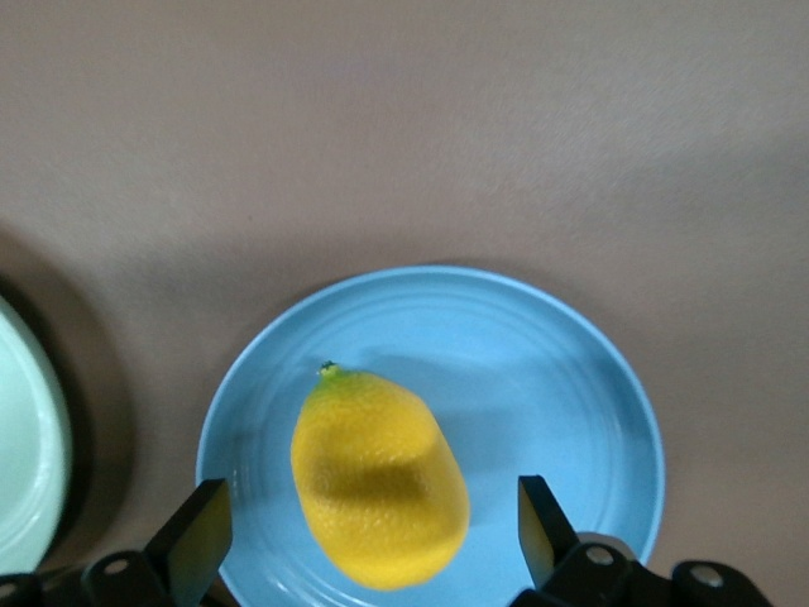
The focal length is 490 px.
- Planning a pinch grasp on the lemon: how wide is it?
A: 5.7 centimeters
B: 3.2 centimeters
C: 10.1 centimeters
- A
- What's the camera depth reading for the blue plate at pixel <529, 392>?
A: 21.1 centimeters
B: 10.3 centimeters
- A
- Can you estimate how long the lemon is?
A: 19.1 centimeters
B: 8.7 centimeters
C: 91.4 centimeters
D: 41.8 centimeters
- B
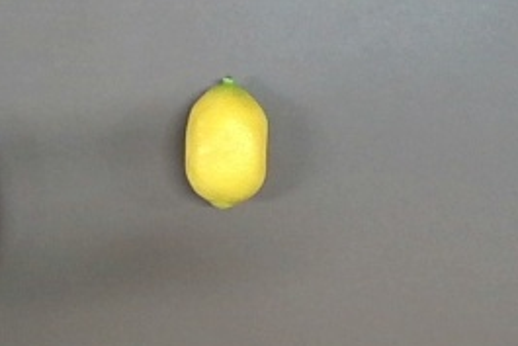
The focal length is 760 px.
- What's the camera depth reading for the lemon?
A: 50.4 centimeters
B: 29.1 centimeters
- A
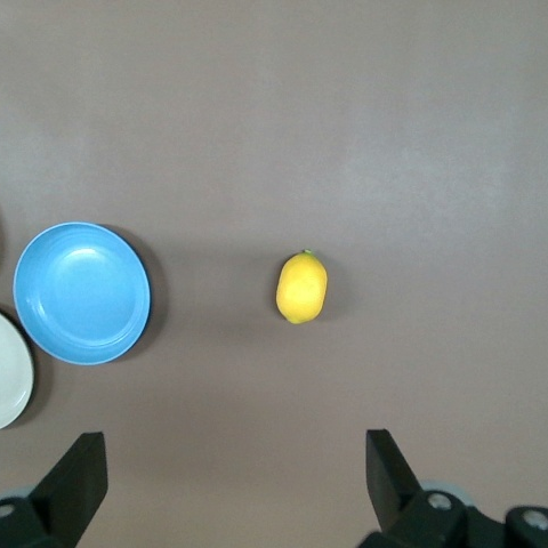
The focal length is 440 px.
- What's the camera depth reading for the lemon?
A: 51.3 centimeters
B: 24.3 centimeters
C: 108.4 centimeters
D: 11.5 centimeters
- A
